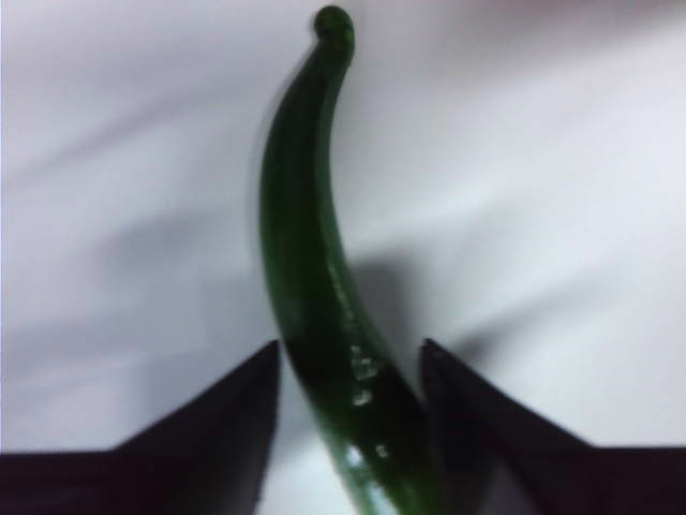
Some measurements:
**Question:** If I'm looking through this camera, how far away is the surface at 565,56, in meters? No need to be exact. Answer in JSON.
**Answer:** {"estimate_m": 0.15}

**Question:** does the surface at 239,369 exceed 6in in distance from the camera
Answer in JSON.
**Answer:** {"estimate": false}

